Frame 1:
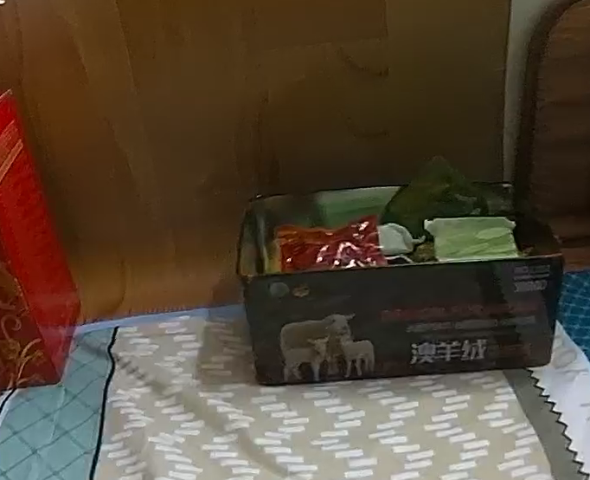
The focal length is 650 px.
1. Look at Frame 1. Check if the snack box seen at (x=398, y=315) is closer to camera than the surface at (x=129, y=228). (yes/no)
yes
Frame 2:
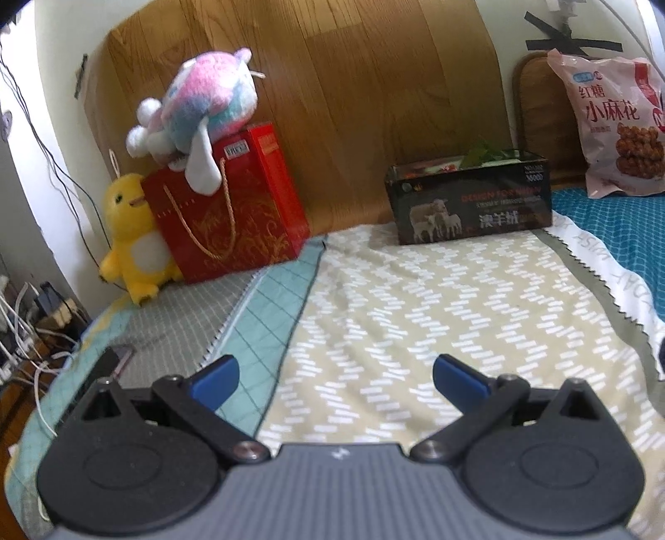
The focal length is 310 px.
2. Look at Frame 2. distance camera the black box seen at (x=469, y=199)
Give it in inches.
12.1 inches
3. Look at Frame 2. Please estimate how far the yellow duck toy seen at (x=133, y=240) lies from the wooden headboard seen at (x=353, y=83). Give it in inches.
15.9 inches
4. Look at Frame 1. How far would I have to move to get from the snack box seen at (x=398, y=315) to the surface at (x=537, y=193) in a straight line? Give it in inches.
7.7 inches
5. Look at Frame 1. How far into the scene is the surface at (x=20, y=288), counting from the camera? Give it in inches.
15.1 inches
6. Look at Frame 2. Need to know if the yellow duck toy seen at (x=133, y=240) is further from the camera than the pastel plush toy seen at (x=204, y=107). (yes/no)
yes
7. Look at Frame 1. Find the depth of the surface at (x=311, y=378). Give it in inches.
15.5 inches
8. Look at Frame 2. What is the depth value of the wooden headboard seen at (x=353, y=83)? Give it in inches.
14.3 inches
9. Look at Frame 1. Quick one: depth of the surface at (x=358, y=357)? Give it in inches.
15.2 inches
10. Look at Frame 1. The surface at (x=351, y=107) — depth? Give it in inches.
17.6 inches
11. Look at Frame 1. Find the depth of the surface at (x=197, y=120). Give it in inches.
17.5 inches
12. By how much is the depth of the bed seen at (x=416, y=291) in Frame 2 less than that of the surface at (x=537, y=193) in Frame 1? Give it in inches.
8.6 inches
